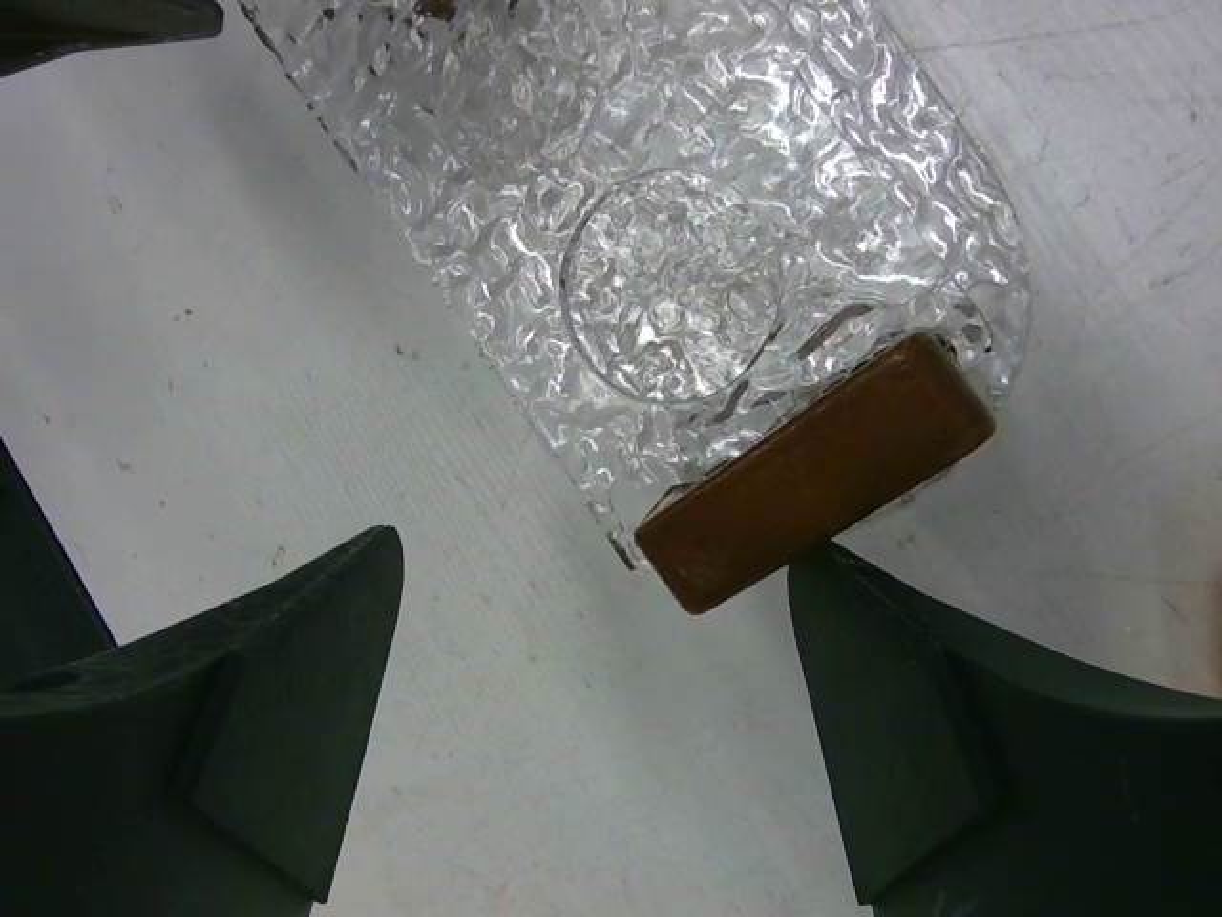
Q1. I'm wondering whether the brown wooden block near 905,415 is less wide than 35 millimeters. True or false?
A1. true

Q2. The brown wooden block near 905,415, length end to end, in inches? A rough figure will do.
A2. around 2 inches

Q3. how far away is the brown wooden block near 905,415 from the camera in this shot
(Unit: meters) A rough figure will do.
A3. around 0.11 meters

